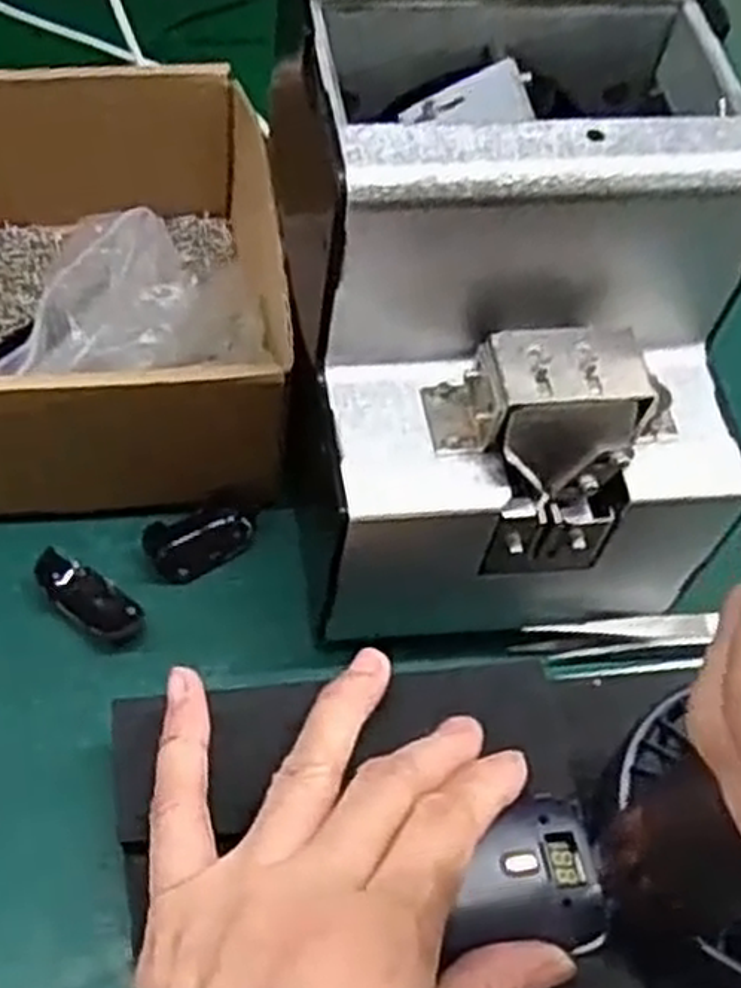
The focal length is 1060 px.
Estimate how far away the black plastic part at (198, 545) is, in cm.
39.0
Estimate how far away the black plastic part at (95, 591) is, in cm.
37.8
